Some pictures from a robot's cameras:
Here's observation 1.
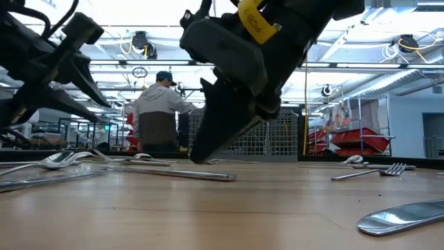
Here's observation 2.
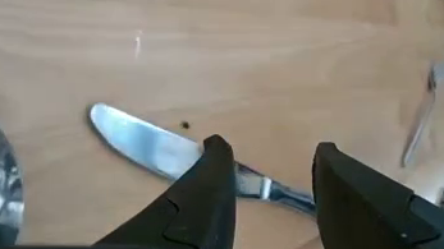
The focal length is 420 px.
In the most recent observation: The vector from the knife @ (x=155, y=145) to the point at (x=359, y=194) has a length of 5 inches.
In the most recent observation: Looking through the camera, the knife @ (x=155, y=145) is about 7 inches away.
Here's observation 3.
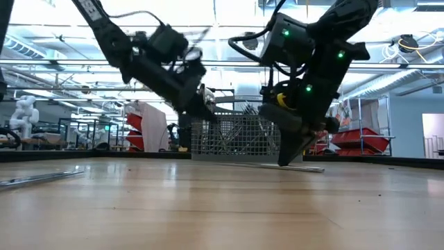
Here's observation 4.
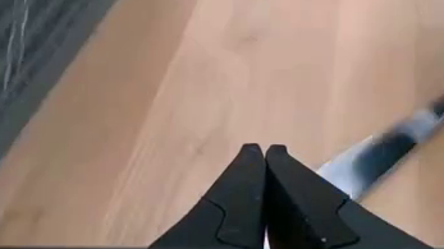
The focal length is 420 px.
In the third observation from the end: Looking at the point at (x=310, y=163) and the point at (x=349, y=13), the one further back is the point at (x=349, y=13).
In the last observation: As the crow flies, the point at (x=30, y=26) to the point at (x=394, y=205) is 8 inches.
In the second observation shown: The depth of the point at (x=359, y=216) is 3 inches.
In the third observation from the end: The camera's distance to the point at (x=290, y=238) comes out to 10 inches.
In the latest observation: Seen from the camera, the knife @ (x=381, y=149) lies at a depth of 8 inches.
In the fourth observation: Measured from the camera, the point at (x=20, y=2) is 8 inches away.
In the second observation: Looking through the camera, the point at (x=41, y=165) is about 6 inches away.
